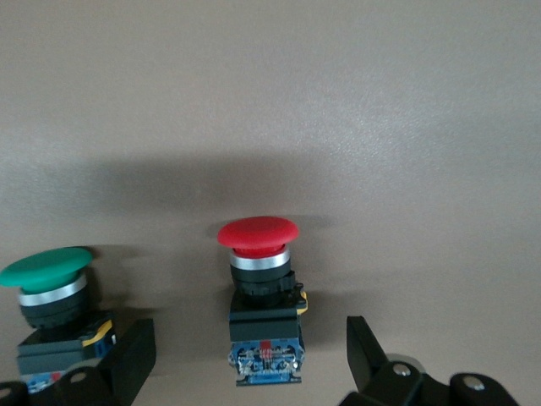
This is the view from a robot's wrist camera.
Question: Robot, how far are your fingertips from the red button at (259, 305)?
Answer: Approximately 1 cm.

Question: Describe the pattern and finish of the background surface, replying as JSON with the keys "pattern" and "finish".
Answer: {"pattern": "plain", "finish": "slightly glossy"}

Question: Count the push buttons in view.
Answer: There are two push buttons.

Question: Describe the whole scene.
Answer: Two mushroom-shaped push buttons, one green and one red, lie against a plain greyish-beige surface. Each has a silver ring, a black body and a partly clear, blue-tinted block at the bottom. Black gripper fingers reach in from the bottom edge, and soft shadows fall on the surface.

